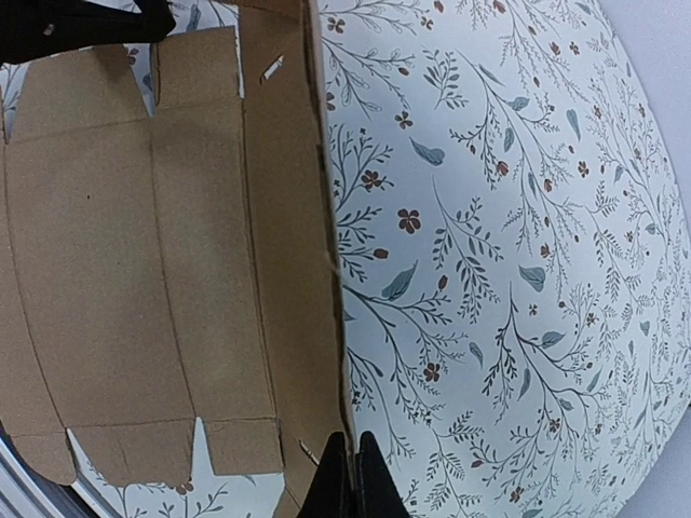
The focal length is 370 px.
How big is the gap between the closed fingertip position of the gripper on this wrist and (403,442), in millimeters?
167

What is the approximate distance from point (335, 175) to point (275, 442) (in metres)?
0.166

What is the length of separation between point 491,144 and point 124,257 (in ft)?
0.848

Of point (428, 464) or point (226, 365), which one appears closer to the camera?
point (226, 365)

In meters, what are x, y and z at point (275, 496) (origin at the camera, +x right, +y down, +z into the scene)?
(-0.014, 0.048, 0.062)

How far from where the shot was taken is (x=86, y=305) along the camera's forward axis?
0.543 ft

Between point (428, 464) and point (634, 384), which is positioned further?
point (634, 384)

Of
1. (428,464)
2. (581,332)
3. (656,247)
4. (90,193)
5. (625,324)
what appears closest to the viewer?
(90,193)

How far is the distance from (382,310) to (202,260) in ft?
0.371

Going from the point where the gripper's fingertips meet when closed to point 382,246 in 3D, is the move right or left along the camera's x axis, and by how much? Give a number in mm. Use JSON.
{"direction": "right", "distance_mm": 21}

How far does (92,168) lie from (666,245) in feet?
1.919

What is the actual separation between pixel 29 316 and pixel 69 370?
0.039 metres

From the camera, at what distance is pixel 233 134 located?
0.591 ft

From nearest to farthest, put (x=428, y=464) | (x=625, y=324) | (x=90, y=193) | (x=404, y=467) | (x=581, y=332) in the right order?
1. (x=404, y=467)
2. (x=90, y=193)
3. (x=428, y=464)
4. (x=581, y=332)
5. (x=625, y=324)

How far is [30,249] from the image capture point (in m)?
0.153

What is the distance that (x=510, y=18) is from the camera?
0.888 feet

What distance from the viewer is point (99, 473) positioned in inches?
6.75

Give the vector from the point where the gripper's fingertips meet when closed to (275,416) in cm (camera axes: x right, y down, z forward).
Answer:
(-4.3, 3.9, 10.4)

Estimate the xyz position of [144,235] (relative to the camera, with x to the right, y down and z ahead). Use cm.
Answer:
(-10.7, -1.1, 17.3)

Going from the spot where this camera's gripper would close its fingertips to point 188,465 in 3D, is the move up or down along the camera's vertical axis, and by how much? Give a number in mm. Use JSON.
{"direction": "down", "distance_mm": 77}

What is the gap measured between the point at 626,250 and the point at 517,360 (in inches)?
7.63

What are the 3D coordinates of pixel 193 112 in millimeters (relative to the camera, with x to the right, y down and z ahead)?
(-81, -76, 174)

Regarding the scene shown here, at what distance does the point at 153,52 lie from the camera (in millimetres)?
169

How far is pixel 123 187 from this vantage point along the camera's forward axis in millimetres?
168

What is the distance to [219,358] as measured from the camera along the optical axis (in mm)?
188

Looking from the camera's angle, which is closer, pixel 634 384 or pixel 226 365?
pixel 226 365

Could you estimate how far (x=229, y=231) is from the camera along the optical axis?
184mm
